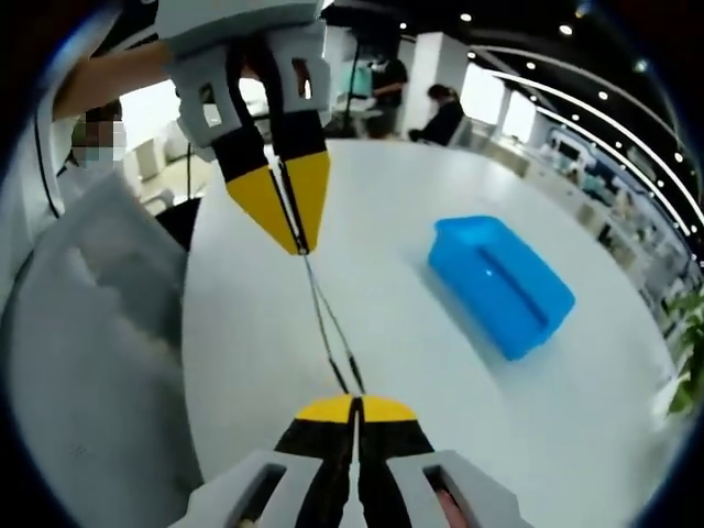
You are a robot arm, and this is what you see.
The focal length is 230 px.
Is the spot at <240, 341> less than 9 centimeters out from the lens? no
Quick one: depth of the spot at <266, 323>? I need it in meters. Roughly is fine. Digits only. 0.21
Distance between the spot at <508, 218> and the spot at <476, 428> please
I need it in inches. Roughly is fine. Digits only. 18
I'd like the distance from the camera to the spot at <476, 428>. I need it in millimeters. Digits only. 149
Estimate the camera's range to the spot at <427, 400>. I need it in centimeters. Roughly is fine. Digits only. 17
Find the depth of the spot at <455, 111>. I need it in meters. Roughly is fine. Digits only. 1.20
